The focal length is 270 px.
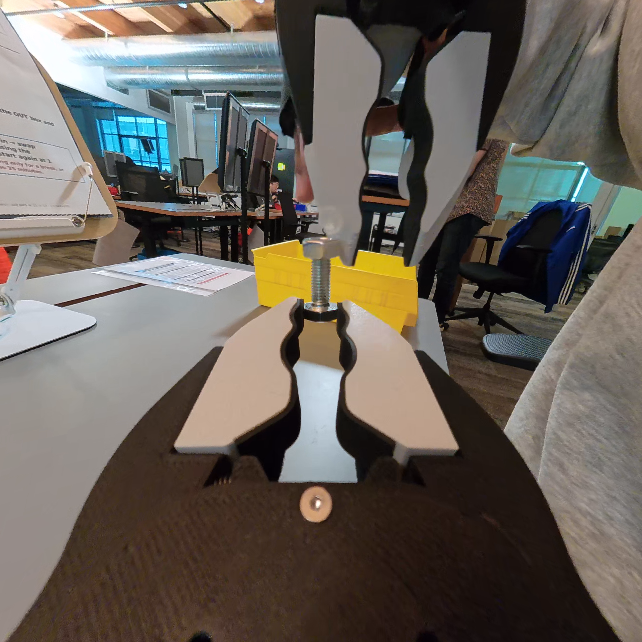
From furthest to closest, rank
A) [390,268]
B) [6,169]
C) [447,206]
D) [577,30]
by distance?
[390,268] > [6,169] > [577,30] > [447,206]

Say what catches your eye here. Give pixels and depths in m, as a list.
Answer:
- upright bolt (320, 278): 0.128 m
- grey table (139, 347): 0.342 m
- nut (319, 307): 0.130 m

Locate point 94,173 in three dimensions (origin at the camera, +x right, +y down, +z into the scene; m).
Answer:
(-0.303, -0.197, 0.361)

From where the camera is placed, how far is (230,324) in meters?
0.43

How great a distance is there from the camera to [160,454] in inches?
2.45

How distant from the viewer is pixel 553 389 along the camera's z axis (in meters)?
0.20

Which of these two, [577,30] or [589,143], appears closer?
[577,30]

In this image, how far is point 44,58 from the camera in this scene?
189.83 inches

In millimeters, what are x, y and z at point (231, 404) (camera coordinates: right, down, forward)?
(-25, 23, 74)

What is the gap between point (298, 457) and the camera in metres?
0.22

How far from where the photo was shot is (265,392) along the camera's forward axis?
0.08 m

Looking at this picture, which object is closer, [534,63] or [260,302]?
[534,63]

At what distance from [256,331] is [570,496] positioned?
190 millimetres

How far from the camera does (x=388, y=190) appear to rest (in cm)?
163.0

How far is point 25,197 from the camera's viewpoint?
285 millimetres

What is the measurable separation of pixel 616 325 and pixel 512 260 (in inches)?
101.74

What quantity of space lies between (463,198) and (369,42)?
1748 mm

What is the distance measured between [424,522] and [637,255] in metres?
0.22
